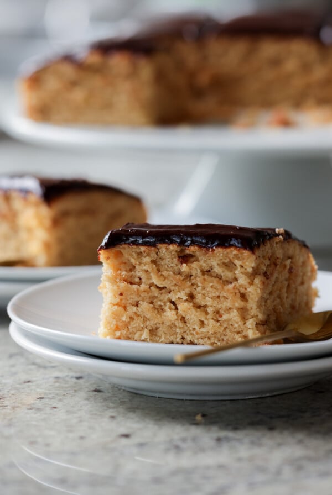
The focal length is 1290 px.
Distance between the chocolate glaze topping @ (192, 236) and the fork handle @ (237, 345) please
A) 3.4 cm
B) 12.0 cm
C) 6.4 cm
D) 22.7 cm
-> C
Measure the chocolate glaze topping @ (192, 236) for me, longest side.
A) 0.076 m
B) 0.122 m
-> A
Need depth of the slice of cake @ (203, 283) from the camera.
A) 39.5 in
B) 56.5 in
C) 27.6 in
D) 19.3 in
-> D
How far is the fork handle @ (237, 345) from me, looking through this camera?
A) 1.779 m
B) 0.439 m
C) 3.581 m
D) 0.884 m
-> B
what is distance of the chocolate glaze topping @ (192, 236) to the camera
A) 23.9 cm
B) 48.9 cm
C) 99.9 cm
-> B
